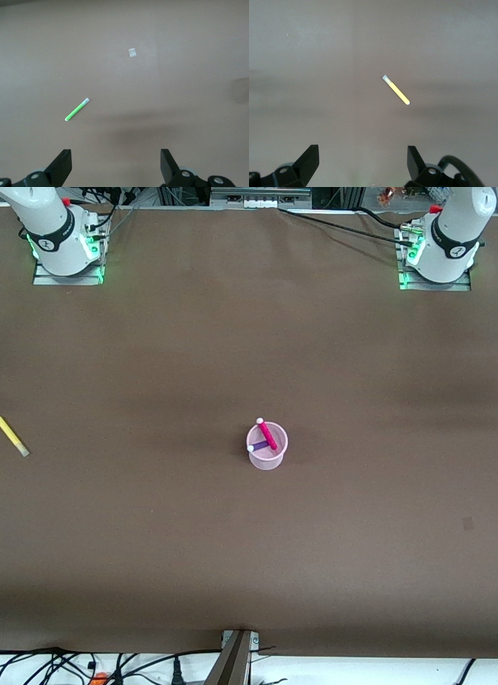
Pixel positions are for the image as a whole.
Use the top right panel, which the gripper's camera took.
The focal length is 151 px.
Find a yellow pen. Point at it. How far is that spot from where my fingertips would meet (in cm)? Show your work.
Where the fingertips would meet: pixel (364, 148), depth: about 16.4 cm
Yellow pen: pixel (396, 91), depth: about 51.6 cm
Forward = object depth - fingertip depth = 51.6 - 16.4 = 35.2 cm
Right of the fingertips: about 8.8 cm
Down from the fingertips: about -6.9 cm
Total distance = sqrt(forward^2 + right^2 + down^2) = sqrt(35.2^2 + 8.8^2 + (-6.9)^2) = 36.9 cm
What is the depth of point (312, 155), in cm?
13.4
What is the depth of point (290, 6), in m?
0.464
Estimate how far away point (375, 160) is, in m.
0.602
